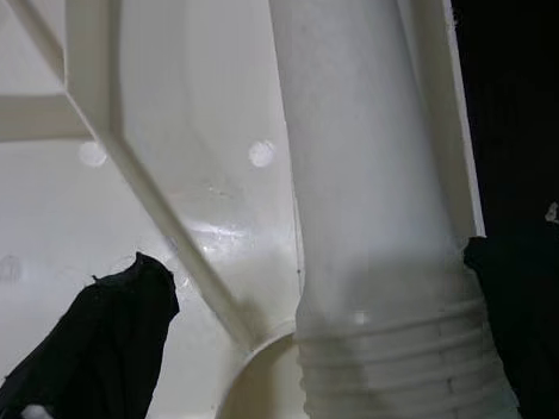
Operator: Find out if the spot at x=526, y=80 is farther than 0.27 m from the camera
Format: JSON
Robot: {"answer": false}
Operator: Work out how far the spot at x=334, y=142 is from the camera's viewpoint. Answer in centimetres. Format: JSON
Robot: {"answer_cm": 11.7}
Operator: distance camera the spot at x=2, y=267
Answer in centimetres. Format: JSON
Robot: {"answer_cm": 17.6}
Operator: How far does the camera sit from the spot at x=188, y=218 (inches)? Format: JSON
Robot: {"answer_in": 6.9}
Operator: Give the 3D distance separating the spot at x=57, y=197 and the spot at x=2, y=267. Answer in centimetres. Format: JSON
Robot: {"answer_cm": 3.2}
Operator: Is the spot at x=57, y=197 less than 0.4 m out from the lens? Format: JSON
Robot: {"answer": true}
